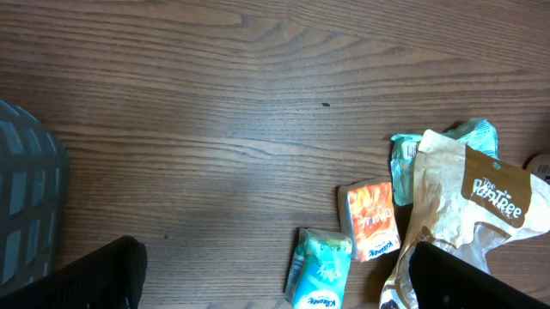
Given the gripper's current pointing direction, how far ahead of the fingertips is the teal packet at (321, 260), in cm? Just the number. 12
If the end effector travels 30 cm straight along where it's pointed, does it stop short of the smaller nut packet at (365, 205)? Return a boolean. False
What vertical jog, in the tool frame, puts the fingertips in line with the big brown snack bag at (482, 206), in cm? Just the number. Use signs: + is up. -8
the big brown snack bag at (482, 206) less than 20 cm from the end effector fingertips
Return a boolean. False
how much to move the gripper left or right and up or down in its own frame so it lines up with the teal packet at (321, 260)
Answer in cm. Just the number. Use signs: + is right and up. 4, -13
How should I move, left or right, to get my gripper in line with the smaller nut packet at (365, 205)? right
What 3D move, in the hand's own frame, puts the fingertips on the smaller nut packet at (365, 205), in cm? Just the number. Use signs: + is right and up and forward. 9, -9, 16
